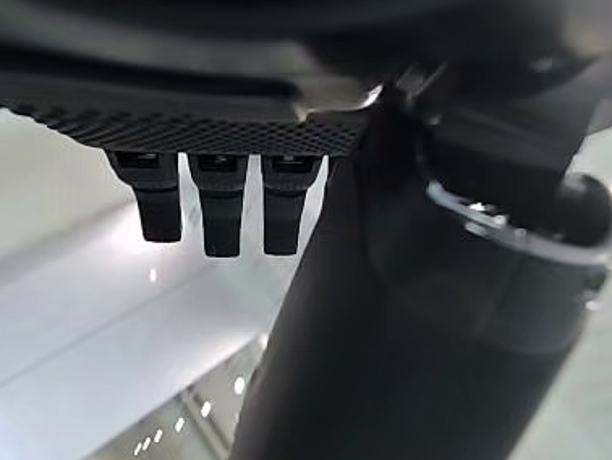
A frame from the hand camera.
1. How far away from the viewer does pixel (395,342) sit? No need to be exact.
Somewhere near 6 cm.
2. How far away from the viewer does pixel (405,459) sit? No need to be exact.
Somewhere near 7 cm.
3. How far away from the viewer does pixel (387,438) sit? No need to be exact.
Somewhere near 7 cm.
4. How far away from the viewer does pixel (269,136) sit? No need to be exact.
Somewhere near 10 cm.
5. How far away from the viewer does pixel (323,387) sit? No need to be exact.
Somewhere near 7 cm.
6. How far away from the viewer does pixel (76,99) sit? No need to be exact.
Somewhere near 6 cm.
